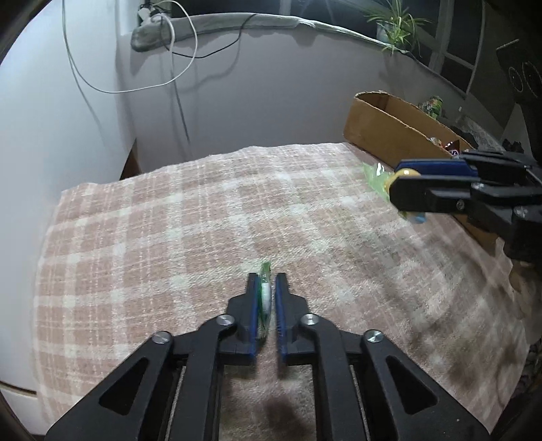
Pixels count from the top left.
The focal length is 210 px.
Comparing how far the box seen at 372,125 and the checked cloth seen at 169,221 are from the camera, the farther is the box.
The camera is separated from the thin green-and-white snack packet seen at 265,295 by 0.11 meters.
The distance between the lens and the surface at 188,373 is 0.05 meters.
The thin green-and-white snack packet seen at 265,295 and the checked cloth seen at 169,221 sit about 0.09 meters from each other.
